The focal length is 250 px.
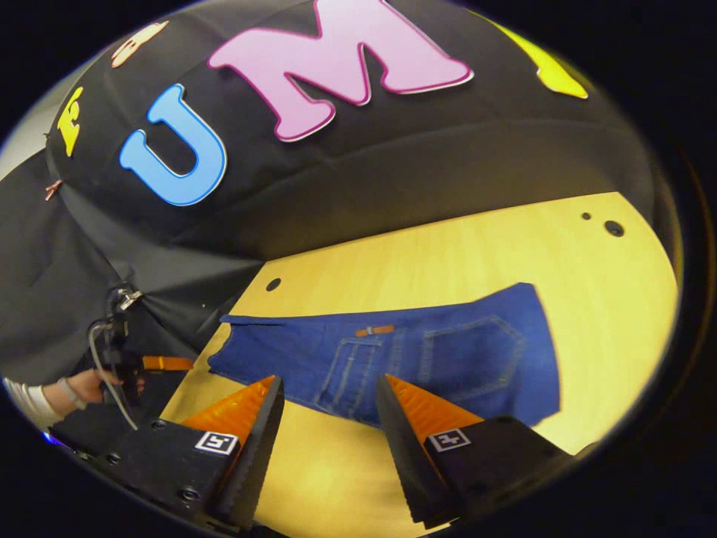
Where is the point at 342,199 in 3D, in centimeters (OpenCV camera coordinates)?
(-3.2, -17.7, 51.4)

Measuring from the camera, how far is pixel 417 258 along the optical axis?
484mm

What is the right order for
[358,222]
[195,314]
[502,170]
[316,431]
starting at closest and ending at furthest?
[316,431] < [502,170] < [358,222] < [195,314]

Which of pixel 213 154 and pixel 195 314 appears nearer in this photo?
pixel 213 154

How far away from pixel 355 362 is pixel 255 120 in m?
0.529

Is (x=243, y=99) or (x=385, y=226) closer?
(x=243, y=99)

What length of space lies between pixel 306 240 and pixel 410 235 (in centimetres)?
27.5

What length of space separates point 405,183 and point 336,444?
1.727 feet

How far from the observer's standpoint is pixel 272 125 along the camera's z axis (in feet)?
1.204

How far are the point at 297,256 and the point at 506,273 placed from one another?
0.580 meters

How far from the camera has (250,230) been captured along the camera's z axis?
1.951ft

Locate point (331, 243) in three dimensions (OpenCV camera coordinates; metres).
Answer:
(-0.073, -0.079, 0.660)

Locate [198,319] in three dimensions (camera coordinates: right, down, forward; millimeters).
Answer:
(-662, 241, 818)

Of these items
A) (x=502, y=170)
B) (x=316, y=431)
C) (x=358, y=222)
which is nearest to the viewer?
(x=316, y=431)

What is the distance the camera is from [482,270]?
37.9 centimetres

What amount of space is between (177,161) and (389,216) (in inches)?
21.36

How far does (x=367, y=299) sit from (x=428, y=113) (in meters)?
0.414

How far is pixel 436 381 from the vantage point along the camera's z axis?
0.802 feet

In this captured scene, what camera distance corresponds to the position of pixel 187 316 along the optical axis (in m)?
0.791

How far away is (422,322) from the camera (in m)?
0.328

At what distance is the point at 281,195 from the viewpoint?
1.676ft

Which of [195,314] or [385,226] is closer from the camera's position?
[385,226]

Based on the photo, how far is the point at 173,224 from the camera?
0.536m
